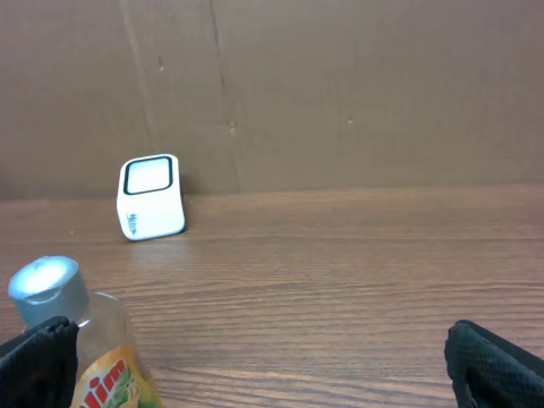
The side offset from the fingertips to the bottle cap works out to 11.2 cm to the left.
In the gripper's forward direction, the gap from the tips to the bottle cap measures 7.4 cm.
